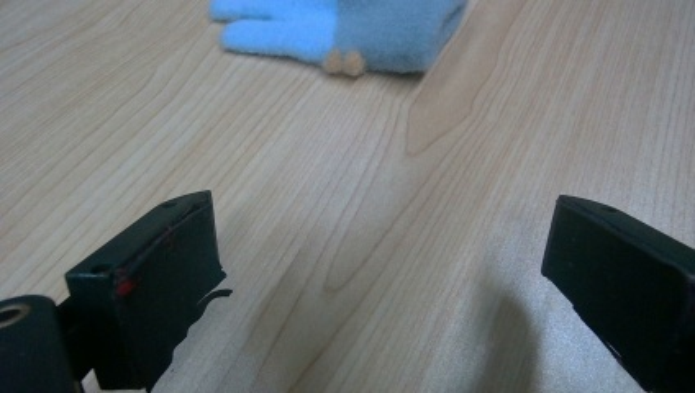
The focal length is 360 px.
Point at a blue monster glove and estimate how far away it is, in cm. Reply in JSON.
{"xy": [353, 36], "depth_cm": 15.4}
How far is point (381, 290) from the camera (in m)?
0.110
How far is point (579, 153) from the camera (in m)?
0.130
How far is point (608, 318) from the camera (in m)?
0.072
